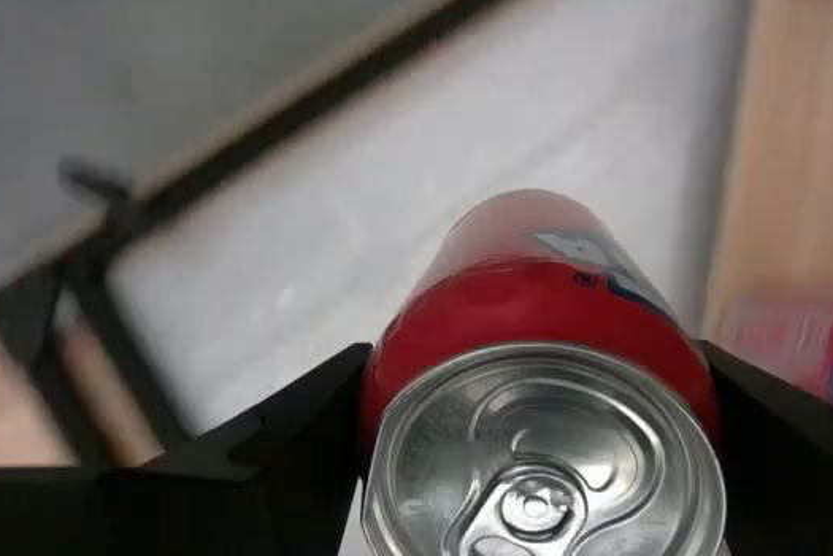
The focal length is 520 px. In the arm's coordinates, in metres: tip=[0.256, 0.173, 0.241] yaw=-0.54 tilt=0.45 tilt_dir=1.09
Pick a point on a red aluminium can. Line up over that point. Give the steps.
Red aluminium can: at (533, 278)
Spot straight below the gripper: (513, 364)
Error right in the picture: about 0.002 m
Error up in the picture: about 0.015 m
Picture right, in the arm's axes = (cos(yaw), sin(yaw)) = (cos(-0.54), sin(-0.54)) = (0.858, -0.514)
Picture up, in the arm's axes = (-sin(yaw), cos(yaw)) = (0.514, 0.858)
Move = error right * picture right + error up * picture up = 0.002 * (0.858, -0.514) + 0.015 * (0.514, 0.858) = (0.009, 0.012) m
Target = tip + move = (0.256, 0.173) + (0.009, 0.012) = (0.265, 0.185) m
Distance to move = sqrt(0.009^2 + 0.012^2) = 0.015 m
Lined up before moving (within 0.02 m)? 0.015 < 0.02, so yes
